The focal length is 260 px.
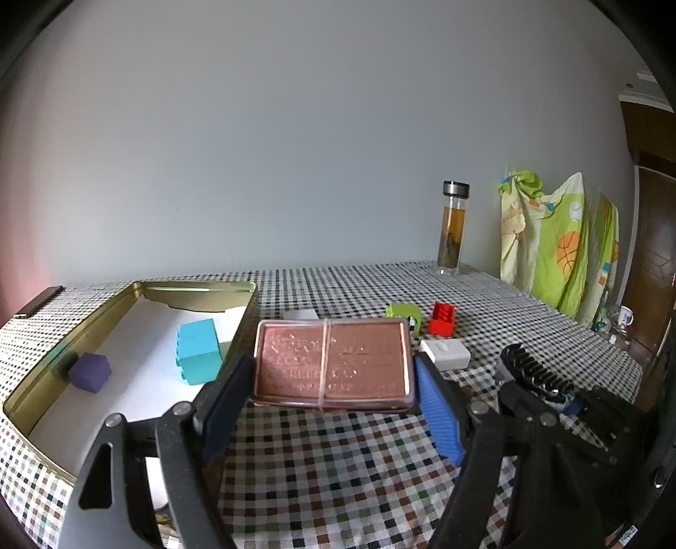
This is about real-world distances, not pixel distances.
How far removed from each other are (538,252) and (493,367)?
64.5 centimetres

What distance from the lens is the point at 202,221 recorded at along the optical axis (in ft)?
1.55

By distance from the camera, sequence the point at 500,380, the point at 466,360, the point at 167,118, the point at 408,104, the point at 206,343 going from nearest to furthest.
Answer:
the point at 500,380 < the point at 206,343 < the point at 466,360 < the point at 167,118 < the point at 408,104

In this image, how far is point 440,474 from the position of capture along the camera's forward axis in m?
0.13

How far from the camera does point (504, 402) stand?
14.4 cm

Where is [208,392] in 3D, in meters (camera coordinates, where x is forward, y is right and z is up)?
(0.078, -0.043, -0.036)

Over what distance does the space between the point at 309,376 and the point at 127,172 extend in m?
0.58

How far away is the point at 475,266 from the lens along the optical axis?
0.69m

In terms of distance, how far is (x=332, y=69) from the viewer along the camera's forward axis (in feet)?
1.36

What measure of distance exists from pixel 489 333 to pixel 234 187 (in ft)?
1.71

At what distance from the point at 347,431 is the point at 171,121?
1.971 ft

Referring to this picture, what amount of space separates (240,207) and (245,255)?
103 millimetres

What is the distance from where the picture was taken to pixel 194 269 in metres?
0.50

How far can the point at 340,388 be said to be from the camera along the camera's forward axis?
0.337 feet

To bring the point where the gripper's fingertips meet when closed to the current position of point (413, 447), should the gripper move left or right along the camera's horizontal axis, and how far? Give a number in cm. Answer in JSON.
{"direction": "right", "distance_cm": 6.2}

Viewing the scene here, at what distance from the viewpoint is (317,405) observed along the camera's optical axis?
0.10 meters

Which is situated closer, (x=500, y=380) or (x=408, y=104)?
(x=500, y=380)

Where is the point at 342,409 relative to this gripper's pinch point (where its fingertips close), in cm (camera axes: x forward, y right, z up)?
(-3.2, 0.5, -1.5)

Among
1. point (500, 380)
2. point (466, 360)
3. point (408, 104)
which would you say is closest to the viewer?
point (500, 380)

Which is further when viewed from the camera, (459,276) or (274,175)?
(459,276)

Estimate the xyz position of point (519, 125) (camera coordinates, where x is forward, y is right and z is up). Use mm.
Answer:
(572, 645, 561)

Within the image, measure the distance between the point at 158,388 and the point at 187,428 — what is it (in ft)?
0.58

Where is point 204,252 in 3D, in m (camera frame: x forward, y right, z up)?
(0.495, -0.267, 0.076)

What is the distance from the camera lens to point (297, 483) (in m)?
0.13

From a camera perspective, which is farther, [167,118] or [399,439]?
[167,118]

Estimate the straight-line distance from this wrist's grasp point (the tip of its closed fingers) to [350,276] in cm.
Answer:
39.1

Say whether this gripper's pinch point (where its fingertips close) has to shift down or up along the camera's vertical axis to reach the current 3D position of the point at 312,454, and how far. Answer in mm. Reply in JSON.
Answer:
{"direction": "down", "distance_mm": 83}
